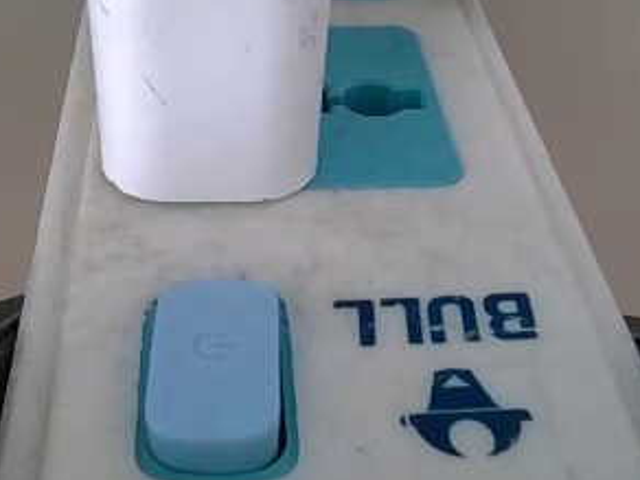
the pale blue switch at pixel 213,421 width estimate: 1.1 cm.
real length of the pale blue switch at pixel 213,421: 1.7 cm.
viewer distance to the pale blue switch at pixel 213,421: 6.7 cm.
